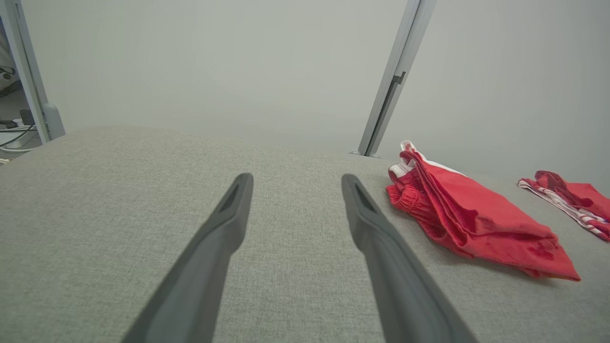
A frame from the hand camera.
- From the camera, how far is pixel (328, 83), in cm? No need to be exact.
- 66 centimeters or so.
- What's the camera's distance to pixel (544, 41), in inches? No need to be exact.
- Roughly 24 inches from the viewpoint.
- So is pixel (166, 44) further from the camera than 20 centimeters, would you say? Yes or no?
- Yes
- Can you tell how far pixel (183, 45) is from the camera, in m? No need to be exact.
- The depth is 0.61 meters.
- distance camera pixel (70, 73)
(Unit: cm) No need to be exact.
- It's 64 centimeters away.
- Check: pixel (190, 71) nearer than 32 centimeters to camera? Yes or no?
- No
